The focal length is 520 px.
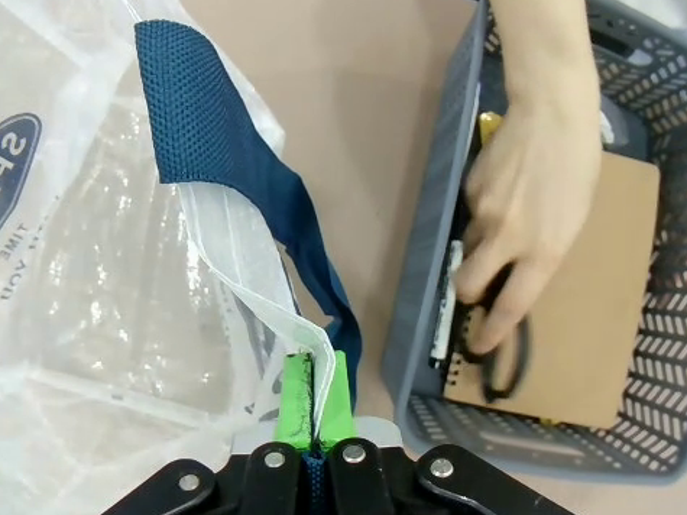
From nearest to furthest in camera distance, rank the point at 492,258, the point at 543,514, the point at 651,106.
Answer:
the point at 543,514 < the point at 492,258 < the point at 651,106

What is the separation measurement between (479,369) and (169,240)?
0.823 feet

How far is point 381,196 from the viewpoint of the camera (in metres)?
0.414

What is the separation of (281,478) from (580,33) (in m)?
0.279

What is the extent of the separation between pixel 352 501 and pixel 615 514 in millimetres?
474

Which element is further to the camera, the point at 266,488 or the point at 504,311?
the point at 504,311

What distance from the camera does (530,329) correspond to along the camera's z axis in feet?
1.251

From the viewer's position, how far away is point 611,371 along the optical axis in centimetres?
38.7

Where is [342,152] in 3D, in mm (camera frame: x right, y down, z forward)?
(-1, -83, 412)

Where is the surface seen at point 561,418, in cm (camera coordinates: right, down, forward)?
(17.6, 12.7, 38.3)

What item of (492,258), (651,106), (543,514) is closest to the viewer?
(543,514)

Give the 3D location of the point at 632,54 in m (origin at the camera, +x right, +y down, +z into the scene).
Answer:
(0.223, -0.154, 0.340)

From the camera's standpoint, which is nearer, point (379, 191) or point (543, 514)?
point (543, 514)

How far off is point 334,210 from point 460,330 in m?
0.132

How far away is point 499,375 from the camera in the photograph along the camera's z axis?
37.6cm

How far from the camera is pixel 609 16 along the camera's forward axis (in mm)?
306

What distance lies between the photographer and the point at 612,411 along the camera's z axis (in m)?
0.385

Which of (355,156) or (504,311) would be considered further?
(355,156)

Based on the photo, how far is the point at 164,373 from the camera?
1.249 ft

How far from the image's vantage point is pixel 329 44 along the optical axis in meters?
0.413

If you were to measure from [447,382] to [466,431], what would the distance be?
56 mm

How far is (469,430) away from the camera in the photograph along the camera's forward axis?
33.5cm
